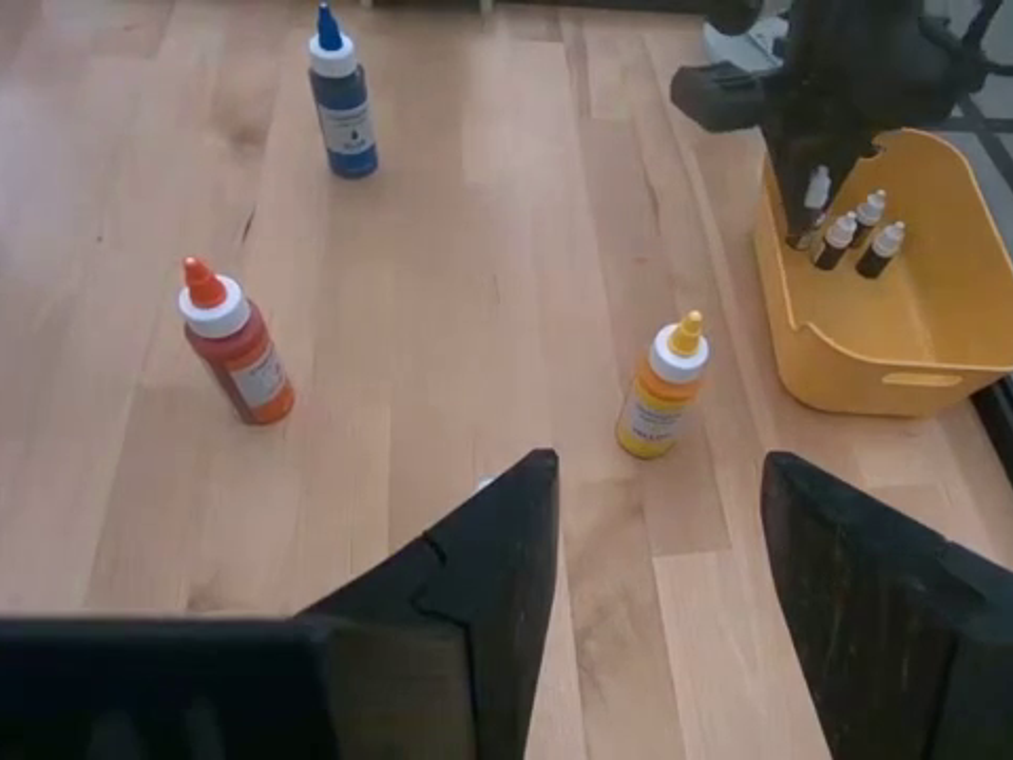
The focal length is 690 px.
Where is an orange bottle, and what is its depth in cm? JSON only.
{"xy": [224, 324], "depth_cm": 31.5}
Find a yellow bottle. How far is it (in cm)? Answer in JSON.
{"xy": [665, 387], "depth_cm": 34.4}
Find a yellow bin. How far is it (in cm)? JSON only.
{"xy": [900, 340], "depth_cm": 47.8}
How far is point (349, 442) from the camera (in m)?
0.39
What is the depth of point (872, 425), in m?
0.44
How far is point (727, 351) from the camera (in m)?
0.46
